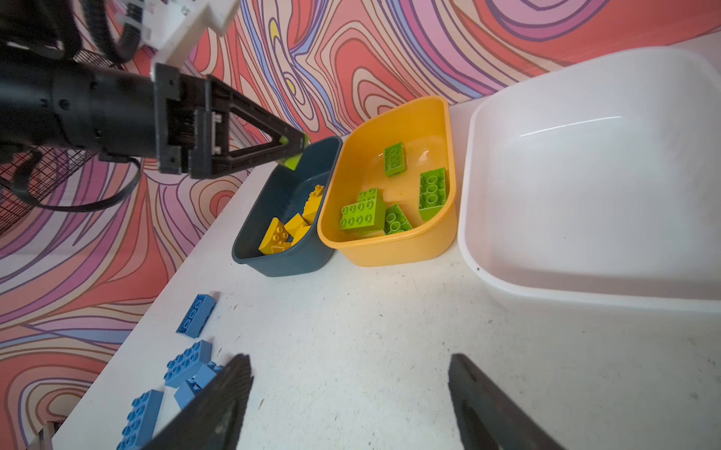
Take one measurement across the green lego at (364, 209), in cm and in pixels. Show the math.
Actual size ≈ 5.5 cm
Endpoints: (343, 207), (384, 211)
Apparent size = √((384 − 343)² + (211 − 207)²) = 41 px
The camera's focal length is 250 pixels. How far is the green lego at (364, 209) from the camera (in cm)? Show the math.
Depth = focal length × actual size ÷ apparent size = 250 × 5.5 ÷ 41 = 33.5 cm
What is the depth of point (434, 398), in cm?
20.5
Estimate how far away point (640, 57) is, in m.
0.23
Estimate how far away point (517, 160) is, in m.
0.30
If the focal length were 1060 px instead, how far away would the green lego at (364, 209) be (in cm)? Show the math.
Depth = focal length × actual size ÷ apparent size = 1060 × 5.5 ÷ 41 = 142.2 cm
